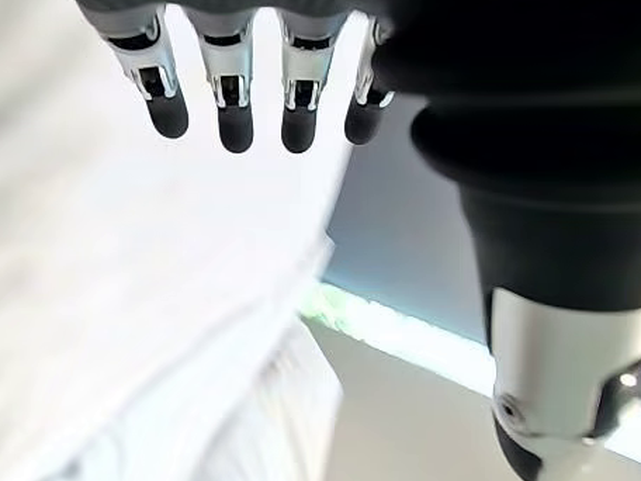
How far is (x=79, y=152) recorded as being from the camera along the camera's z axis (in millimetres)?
269

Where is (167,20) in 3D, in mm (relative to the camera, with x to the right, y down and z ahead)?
(-101, -145, 286)

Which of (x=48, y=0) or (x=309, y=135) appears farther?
(x=48, y=0)

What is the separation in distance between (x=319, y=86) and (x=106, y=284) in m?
0.279

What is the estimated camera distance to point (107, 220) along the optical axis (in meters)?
0.314

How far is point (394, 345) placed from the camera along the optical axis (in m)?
1.571

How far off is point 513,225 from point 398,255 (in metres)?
1.440

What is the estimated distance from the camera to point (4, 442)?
0.330 metres

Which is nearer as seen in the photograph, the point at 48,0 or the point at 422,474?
the point at 48,0

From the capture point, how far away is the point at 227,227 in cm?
48.3

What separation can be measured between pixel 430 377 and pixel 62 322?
142.3cm

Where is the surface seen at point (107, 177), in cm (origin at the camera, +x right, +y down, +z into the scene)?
(-14.7, -4.3, 29.7)

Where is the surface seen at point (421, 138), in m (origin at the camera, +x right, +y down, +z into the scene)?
(0.019, -0.019, 0.083)

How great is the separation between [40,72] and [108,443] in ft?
1.254

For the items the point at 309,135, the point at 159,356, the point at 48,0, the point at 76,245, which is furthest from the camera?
the point at 159,356

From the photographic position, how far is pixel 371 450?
1.264 meters

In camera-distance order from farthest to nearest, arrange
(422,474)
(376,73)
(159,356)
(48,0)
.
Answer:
(422,474), (159,356), (48,0), (376,73)

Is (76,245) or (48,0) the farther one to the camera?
(76,245)

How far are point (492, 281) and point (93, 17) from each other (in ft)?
0.339

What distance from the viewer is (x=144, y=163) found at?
0.322m

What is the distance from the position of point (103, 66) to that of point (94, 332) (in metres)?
0.218

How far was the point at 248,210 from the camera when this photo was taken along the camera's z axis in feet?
1.689

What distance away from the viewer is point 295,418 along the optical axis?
1013mm
